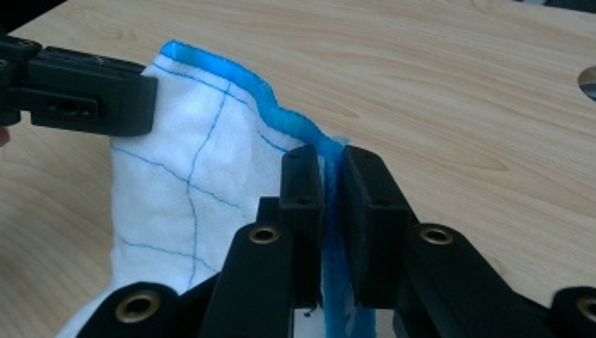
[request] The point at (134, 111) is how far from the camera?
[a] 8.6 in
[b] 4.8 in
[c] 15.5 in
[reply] b
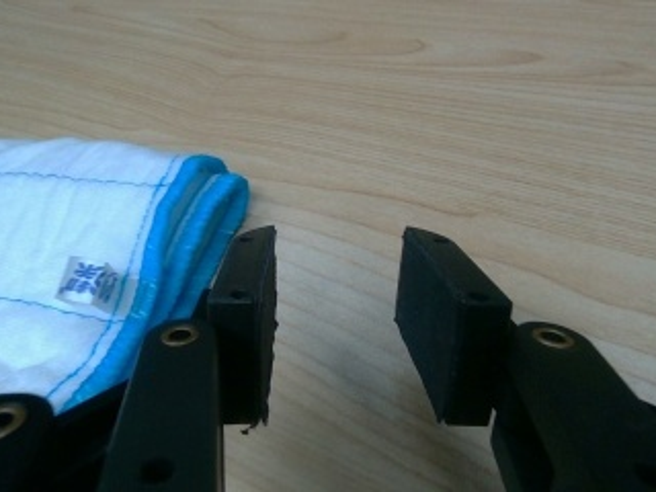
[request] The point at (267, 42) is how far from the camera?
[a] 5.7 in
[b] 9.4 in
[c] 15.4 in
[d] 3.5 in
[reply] b
